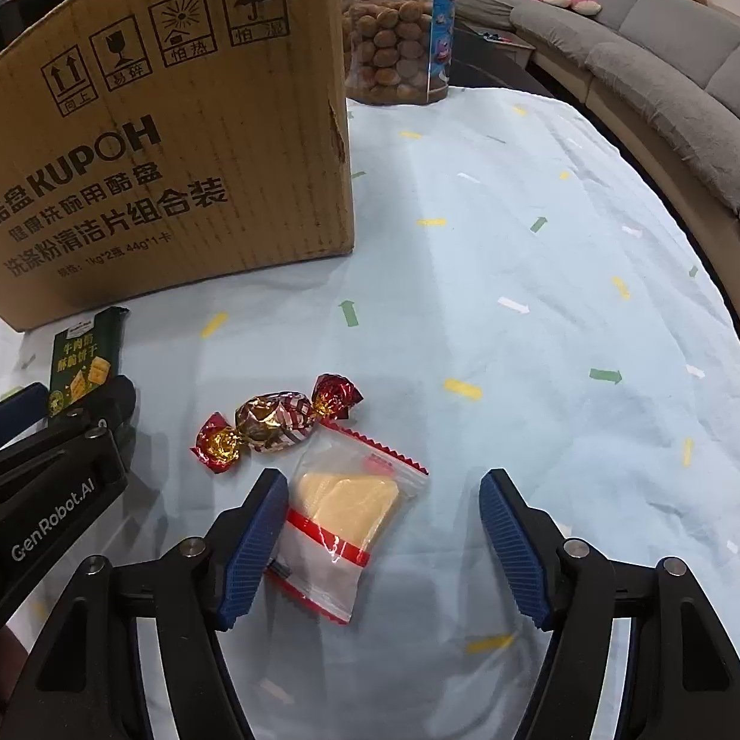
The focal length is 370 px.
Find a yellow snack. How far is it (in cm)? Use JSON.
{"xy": [350, 506], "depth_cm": 11.4}
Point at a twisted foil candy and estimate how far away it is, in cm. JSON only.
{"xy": [277, 421], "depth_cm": 11.9}
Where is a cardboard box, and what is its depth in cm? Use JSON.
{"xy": [161, 135], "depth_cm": 8.7}
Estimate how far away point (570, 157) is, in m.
0.21
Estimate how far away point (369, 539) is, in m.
0.11
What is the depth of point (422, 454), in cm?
12.8
